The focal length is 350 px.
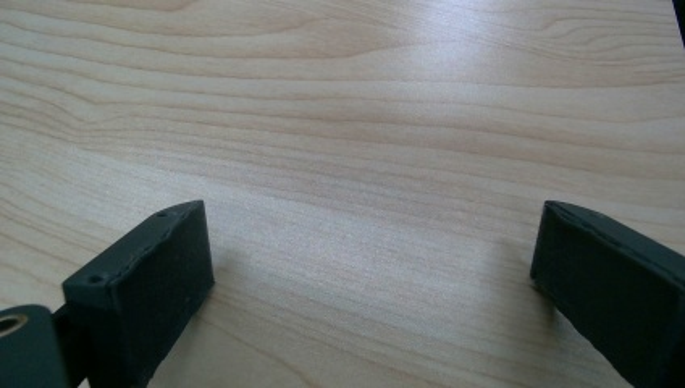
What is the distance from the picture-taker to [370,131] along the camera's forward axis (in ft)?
0.398

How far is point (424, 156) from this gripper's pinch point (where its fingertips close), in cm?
2.7

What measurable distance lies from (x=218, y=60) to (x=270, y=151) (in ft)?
0.160

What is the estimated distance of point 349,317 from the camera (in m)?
0.093

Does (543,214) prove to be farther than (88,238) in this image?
No

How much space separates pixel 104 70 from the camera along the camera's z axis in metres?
0.135

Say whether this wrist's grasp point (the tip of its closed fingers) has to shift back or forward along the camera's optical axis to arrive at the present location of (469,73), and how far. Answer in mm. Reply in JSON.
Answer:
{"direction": "forward", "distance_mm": 22}

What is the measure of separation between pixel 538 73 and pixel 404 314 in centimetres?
10.6

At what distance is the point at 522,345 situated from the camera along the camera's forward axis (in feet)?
0.297

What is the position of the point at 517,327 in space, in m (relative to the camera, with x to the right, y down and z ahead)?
(0.047, 0.035, 0.092)

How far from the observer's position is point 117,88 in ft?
0.428

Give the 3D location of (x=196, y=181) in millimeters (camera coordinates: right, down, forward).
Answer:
(-46, -4, 112)

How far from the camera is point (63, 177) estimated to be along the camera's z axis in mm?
113

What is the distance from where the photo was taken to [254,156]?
0.117 metres

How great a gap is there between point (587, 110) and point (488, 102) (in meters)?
0.035

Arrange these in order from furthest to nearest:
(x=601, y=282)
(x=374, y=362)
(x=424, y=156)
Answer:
1. (x=424, y=156)
2. (x=374, y=362)
3. (x=601, y=282)

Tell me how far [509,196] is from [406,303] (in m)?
0.048

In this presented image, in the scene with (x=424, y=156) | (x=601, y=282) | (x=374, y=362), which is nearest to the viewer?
(x=601, y=282)

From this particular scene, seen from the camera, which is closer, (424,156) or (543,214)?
(543,214)

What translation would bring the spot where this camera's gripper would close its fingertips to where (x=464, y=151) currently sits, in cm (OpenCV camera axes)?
(3.2, -2.1, 0.5)

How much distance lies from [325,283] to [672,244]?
10.3 centimetres

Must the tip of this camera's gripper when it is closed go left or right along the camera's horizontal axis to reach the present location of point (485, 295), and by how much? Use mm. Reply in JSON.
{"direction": "right", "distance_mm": 31}

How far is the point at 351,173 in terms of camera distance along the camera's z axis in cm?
11.4

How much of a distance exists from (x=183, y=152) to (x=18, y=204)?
0.051m

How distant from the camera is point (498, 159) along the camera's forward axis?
116 mm

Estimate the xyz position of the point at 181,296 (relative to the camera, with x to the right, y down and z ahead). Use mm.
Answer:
(-33, 21, 72)
